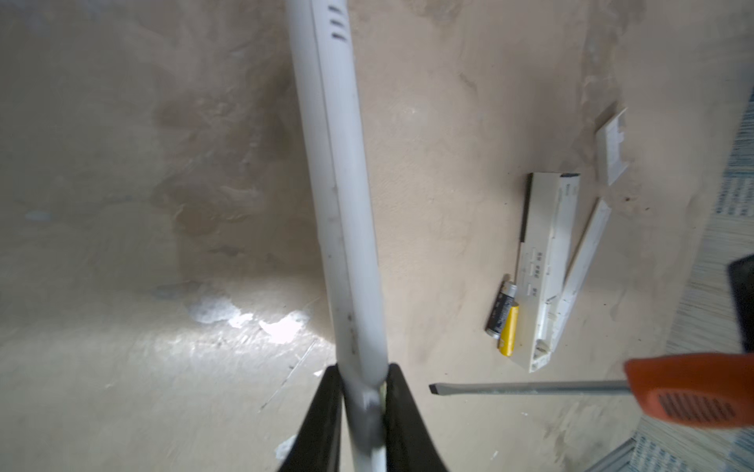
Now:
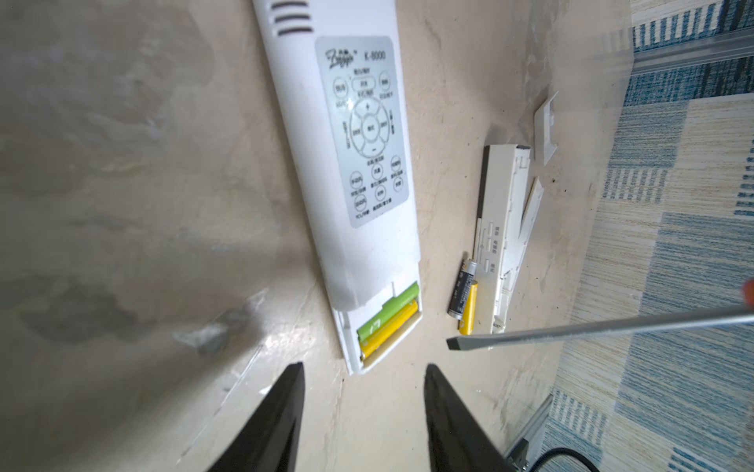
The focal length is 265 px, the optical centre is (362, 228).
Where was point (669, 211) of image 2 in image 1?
out of view
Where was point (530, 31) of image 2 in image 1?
[587, 53]
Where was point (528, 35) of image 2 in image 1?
[585, 58]
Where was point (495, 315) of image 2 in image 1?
[538, 339]
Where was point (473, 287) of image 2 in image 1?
[512, 309]
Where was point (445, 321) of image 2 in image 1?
[482, 339]
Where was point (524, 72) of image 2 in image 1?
[579, 95]
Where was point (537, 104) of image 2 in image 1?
[599, 122]
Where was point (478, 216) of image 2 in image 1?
[521, 240]
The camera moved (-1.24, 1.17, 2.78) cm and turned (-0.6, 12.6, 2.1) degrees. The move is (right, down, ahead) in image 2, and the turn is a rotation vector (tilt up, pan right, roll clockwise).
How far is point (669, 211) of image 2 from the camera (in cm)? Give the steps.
Match in image 1: out of view, so can't triangulate
Estimated depth: about 52.8 cm
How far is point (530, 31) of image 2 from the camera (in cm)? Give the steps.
Match in image 1: (587, 53)
Lens distortion: small, but non-square pixels can throw off triangulation
Estimated depth: about 21.5 cm
